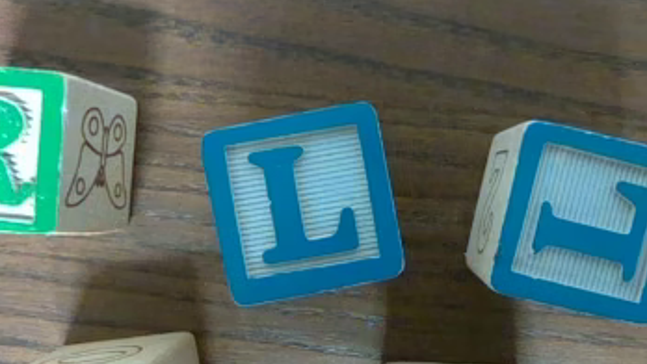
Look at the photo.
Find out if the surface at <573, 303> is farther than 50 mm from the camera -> yes
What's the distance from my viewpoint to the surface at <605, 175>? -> 98 mm
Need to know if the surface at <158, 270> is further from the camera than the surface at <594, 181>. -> yes
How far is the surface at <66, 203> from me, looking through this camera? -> 109 mm
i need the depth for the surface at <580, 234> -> 97 mm
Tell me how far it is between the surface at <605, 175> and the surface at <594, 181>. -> 2 mm
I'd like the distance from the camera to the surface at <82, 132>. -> 112 mm
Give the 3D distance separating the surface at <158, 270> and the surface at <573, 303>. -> 86 mm
